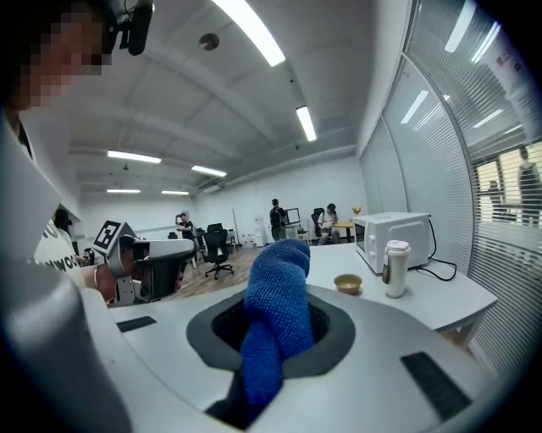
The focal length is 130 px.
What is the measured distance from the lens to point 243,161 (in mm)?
4292

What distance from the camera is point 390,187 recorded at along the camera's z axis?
5.531 ft

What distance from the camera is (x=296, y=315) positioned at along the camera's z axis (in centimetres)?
6.1

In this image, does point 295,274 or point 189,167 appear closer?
point 295,274

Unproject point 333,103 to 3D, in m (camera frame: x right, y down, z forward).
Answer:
(1.383, -2.704, 2.286)

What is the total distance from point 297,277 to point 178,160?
5.015m

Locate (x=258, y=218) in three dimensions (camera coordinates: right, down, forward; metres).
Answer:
(-0.580, 0.039, 4.616)

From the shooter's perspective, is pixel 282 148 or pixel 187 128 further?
pixel 282 148

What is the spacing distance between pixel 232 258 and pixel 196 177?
3.622 meters

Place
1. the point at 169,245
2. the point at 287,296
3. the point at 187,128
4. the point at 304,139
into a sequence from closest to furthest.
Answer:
1. the point at 287,296
2. the point at 169,245
3. the point at 187,128
4. the point at 304,139

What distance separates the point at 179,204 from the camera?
5.055 meters

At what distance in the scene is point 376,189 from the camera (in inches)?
92.59

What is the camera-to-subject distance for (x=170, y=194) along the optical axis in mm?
4717

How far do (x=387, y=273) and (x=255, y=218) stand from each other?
4.454m

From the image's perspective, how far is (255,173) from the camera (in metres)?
4.379

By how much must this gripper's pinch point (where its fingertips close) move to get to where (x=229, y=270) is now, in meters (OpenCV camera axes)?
(-0.971, 1.099, 2.498)

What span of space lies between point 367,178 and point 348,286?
3.369m

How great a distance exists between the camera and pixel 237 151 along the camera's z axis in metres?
3.933

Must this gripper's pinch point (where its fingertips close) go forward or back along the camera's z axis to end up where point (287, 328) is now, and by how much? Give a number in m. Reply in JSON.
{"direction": "back", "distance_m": 0.052}

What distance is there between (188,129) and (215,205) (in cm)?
350.3

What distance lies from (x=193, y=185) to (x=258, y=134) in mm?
3916

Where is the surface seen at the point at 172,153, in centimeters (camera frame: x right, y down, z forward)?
(-315.1, -197.7, 309.3)

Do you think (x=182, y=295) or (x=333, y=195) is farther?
(x=333, y=195)

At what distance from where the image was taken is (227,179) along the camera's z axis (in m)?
4.720

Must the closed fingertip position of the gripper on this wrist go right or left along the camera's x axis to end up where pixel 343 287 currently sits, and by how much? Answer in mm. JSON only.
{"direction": "right", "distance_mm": 294}

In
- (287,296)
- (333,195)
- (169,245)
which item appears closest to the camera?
(287,296)

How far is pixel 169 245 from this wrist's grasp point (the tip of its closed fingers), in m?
0.179
